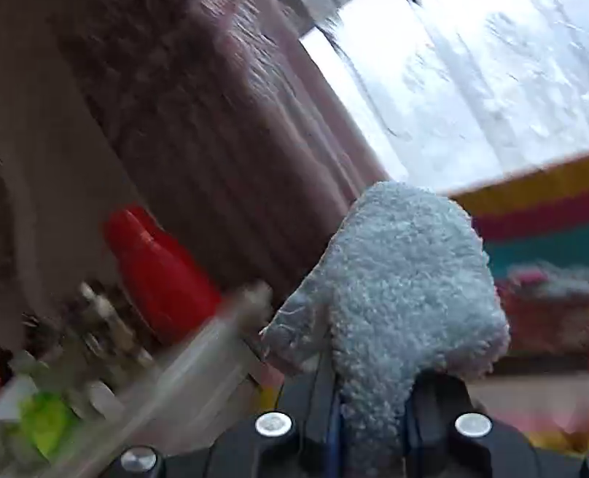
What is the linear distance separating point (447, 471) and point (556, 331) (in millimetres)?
423

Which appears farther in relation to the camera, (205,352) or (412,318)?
(205,352)

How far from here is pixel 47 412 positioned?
1.992ft

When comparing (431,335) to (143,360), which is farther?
(143,360)

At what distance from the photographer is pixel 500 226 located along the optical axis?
0.539 meters

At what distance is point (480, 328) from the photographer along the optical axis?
0.092 meters

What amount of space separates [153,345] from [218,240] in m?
0.219

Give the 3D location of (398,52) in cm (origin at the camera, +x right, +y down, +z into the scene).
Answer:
(15.6, -29.3, 64.7)

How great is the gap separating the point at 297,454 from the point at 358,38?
0.707 metres

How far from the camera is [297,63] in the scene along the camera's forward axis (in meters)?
0.717

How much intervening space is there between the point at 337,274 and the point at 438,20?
0.604 metres

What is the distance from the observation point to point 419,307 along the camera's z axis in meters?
0.097

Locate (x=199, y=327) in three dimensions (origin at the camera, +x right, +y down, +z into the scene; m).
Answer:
(-0.146, 0.132, 0.659)

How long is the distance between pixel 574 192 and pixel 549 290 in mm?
127

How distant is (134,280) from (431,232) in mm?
631

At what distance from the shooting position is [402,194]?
0.119m

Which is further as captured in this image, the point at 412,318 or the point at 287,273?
the point at 287,273

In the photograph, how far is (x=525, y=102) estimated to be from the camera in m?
0.551

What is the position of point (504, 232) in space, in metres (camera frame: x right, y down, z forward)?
(0.268, -0.007, 0.530)

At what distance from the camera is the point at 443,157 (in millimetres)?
679

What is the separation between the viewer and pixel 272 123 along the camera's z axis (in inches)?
24.60
